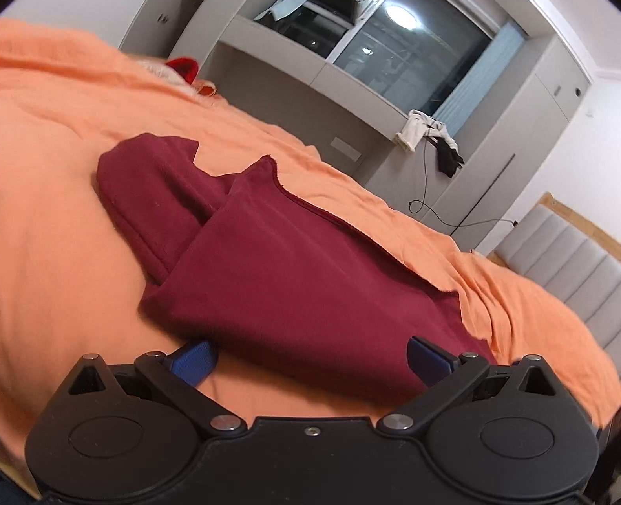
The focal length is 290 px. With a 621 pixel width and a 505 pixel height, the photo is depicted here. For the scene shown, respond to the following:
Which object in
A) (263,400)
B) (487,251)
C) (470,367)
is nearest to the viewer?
(470,367)

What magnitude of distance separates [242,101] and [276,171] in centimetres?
220.1

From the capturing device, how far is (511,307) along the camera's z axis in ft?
2.00

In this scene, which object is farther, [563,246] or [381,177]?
[381,177]

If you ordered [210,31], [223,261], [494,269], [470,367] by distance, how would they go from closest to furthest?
[470,367]
[223,261]
[494,269]
[210,31]

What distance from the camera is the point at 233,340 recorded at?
143mm

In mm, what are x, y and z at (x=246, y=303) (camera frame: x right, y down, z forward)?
(-36, 29, 161)

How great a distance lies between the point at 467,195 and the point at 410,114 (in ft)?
2.38

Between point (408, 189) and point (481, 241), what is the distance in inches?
30.74

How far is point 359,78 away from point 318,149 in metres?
0.82

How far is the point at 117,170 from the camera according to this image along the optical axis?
170 mm

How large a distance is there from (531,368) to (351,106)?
1.92 metres

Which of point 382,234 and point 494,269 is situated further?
point 494,269

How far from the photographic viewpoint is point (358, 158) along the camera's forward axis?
7.789 feet

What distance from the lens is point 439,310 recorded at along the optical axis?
425mm

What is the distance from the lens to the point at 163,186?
18.3 cm

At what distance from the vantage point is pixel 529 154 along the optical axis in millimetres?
1738

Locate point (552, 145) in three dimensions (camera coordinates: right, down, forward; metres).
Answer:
(1.972, -0.915, 1.670)

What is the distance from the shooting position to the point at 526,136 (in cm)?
168.0

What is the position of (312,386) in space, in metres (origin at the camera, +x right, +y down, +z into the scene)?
(0.001, 0.081, 0.166)

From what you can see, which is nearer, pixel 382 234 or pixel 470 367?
pixel 470 367

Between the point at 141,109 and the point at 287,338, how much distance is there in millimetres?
433

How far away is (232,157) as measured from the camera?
44.6cm
